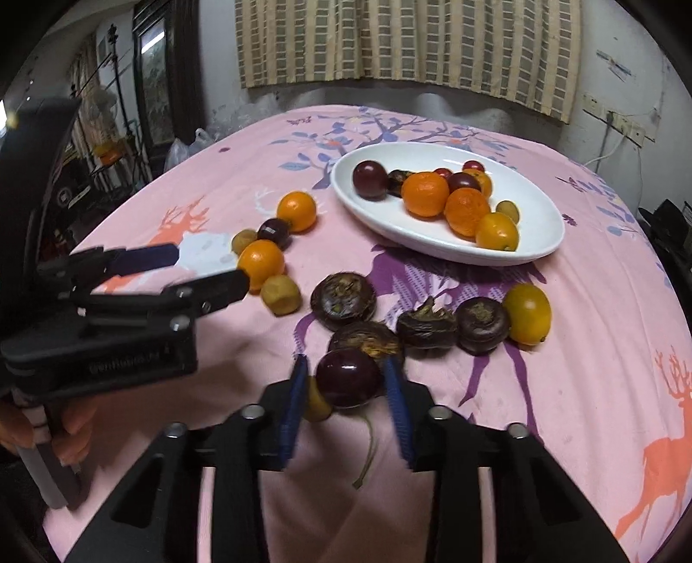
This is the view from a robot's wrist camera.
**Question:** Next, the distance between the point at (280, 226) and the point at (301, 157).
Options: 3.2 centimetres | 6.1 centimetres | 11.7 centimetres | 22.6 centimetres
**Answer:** 22.6 centimetres

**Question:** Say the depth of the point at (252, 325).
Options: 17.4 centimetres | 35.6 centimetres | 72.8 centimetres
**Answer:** 17.4 centimetres

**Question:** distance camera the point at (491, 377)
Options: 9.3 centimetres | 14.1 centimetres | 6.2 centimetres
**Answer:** 14.1 centimetres

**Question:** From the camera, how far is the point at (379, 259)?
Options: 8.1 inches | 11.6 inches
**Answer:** 8.1 inches

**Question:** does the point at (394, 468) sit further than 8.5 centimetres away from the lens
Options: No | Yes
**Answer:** Yes

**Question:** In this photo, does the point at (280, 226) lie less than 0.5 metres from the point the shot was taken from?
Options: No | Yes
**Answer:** Yes

